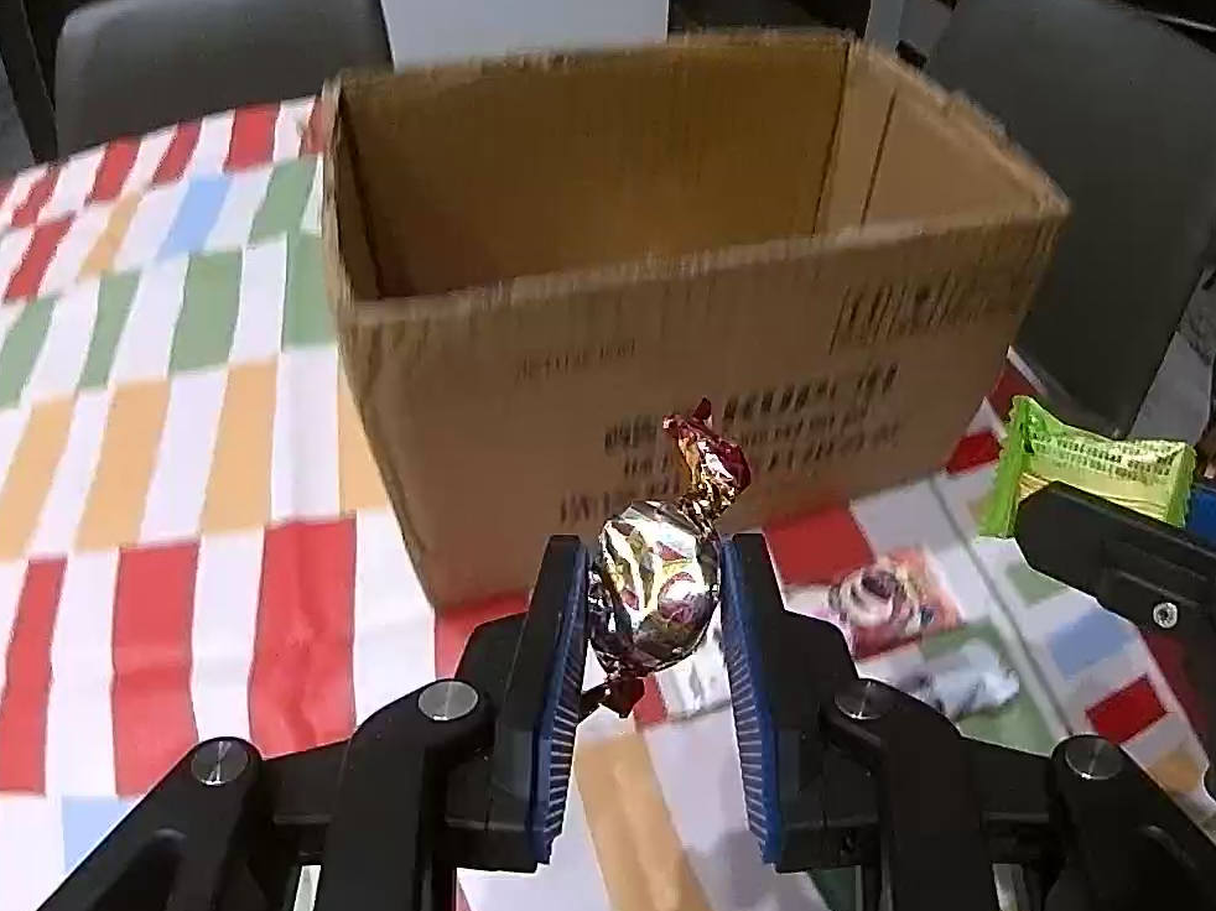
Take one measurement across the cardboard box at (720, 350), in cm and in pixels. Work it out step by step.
True size ≈ 19.7 cm
Edge pixels: (643, 49), (764, 519)
Size in the image = √((764 − 643)² + (519 − 49)²) = 485 px
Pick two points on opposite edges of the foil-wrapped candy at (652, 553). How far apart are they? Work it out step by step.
True size ≈ 2.0 cm
Edge pixels: (597, 540), (718, 570)
Size in the image = √((718 − 597)² + (570 − 540)²) = 125 px
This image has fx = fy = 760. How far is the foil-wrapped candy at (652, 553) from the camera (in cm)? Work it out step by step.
Distance = focal length × true size / size in the image = 760 × 2.0 / 125 = 12.2 cm
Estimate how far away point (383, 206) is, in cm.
30.1
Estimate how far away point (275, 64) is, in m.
0.65
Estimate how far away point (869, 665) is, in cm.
26.5
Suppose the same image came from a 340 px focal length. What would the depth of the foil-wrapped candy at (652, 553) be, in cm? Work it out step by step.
Distance = focal length × true size / size in the image = 340 × 2.0 / 125 = 5.4 cm
